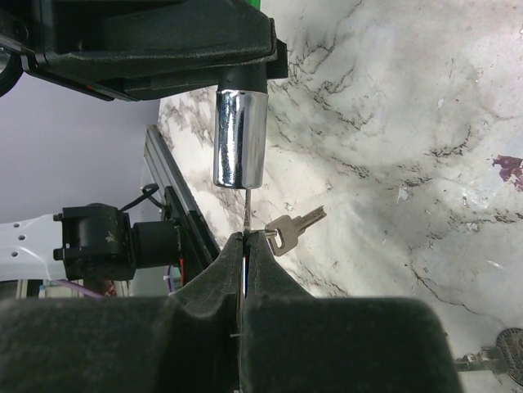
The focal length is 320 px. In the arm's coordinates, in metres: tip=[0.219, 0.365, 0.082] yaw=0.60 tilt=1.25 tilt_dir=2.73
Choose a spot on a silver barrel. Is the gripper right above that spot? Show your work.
Silver barrel: pixel (240, 108)
Going straight down, the gripper lands at: (354, 234)
Gap right in the image ~ 0.022 m (as if seen from straight overhead; perspective puts the point's pixel left of the landing spot)
Gap up in the image ~ 0.054 m
Image right, in the arm's axes = (cos(yaw), sin(yaw)) = (cos(0.60), sin(0.60)) = (0.825, 0.565)
Image up, in the arm's axes = (-sin(yaw), cos(yaw)) = (-0.565, 0.825)
Move = gap right * image right + gap up * image up = 0.022 * (0.825, 0.565) + 0.054 * (-0.565, 0.825) = (-0.012, 0.057) m
Goal = tip + move = (0.219, 0.365) + (-0.012, 0.057) = (0.207, 0.422) m
Distance to move = sqrt((-0.012)**2 + 0.057**2) = 0.058 m
Lined up (within 0.02 m)? 0.058 >= 0.02, so no
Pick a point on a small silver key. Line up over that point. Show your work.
Small silver key: pixel (289, 228)
Going straight down, the gripper lands at: (354, 234)
Gap right in the image ~ 0.005 m (as if seen from straight overhead; perspective puts the point's pixel left of the landing spot)
Gap up in the image ~ 0.005 m
Image right, in the arm's axes = (cos(yaw), sin(yaw)) = (cos(0.60), sin(0.60)) = (0.825, 0.565)
Image up, in the arm's axes = (-sin(yaw), cos(yaw)) = (-0.565, 0.825)
Move = gap right * image right + gap up * image up = 0.005 * (0.825, 0.565) + 0.005 * (-0.565, 0.825) = (0.001, 0.007) m
Goal = tip + move = (0.219, 0.365) + (0.001, 0.007) = (0.220, 0.372) m
Distance to move = sqrt(0.001**2 + 0.007**2) = 0.007 m
Lined up already (within 0.02 m)? 0.007 < 0.02, so yes
